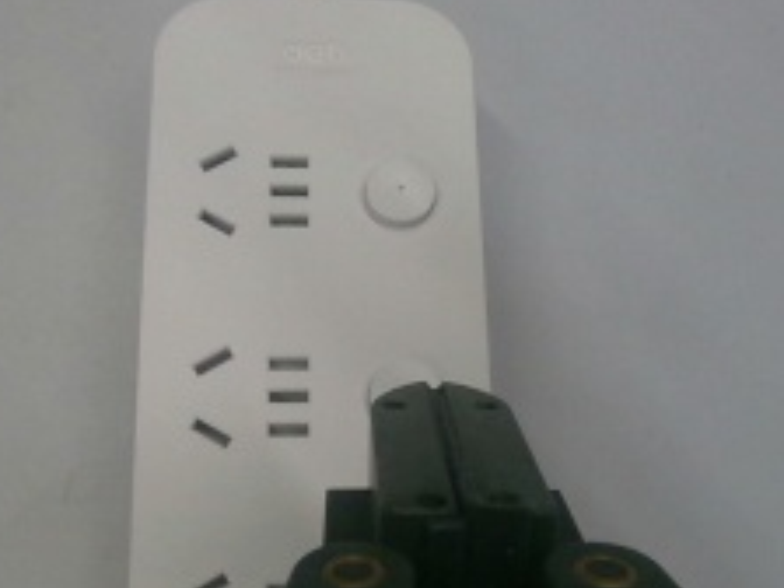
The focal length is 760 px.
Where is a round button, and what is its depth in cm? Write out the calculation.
Pixel: (400, 183)
Opposite edges: (365, 192), (435, 192)
Size in the image = 435 − 365 = 70 px
Actual size ≈ 1.4 cm
Distance = focal length × actual size / size in the image = 760 × 1.4 / 70 = 15.2 cm
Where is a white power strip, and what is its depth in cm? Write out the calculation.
Pixel: (313, 302)
Opposite edges: (141, 335), (483, 351)
Size in the image = √((483 − 141)² + (351 − 335)²) = 342 px
Actual size ≈ 6.6 cm
Distance = focal length × actual size / size in the image = 760 × 6.6 / 342 = 14.7 cm
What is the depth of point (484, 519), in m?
0.075
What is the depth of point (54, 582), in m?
0.163
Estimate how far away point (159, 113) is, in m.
0.155
